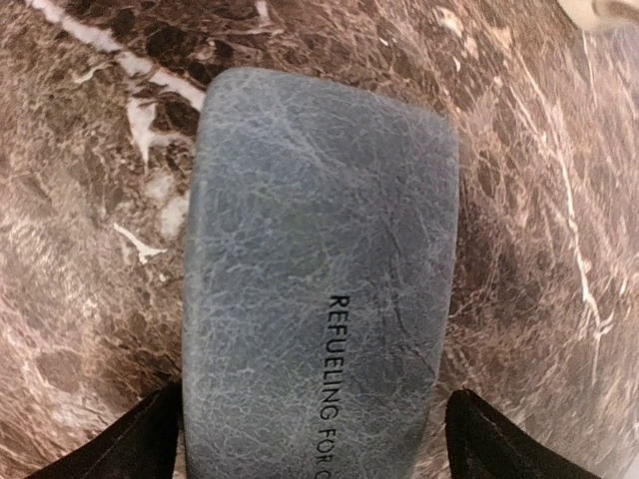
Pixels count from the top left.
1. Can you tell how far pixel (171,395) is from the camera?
0.094m
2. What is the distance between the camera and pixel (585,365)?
0.167m
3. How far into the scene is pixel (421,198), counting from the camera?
0.078m
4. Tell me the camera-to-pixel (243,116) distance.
0.064m
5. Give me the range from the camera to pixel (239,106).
0.064m
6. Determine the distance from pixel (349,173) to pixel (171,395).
0.085m
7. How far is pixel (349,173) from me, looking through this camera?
0.072m
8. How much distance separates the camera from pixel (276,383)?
0.069m
